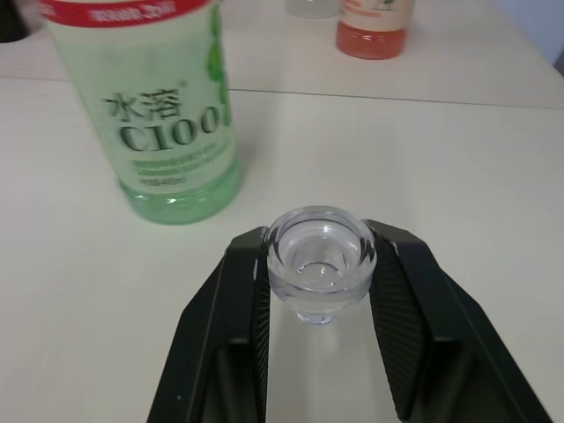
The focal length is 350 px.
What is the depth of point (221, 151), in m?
0.164
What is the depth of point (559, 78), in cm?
29.6
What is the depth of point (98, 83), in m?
0.121
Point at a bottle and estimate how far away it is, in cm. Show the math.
Position in the image: (373, 25)
Opposite edges: (337, 29), (406, 29)
Apparent size = 406 - 337 = 69 px
Real size ≈ 6.1 cm
Distance from the camera = focal length · real size / apparent size = 350 · 6.1 / 69 = 30.9 cm
